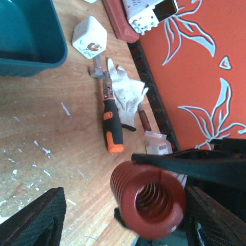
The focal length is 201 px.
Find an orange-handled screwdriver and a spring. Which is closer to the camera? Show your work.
Orange-handled screwdriver: pixel (111, 128), depth ≈ 41.4 cm
Spring: pixel (149, 197), depth ≈ 9.8 cm
Depths: 9.8 < 41.4
Closer: spring
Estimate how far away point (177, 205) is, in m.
0.085
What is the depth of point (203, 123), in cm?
69.9
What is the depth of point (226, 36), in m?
0.610
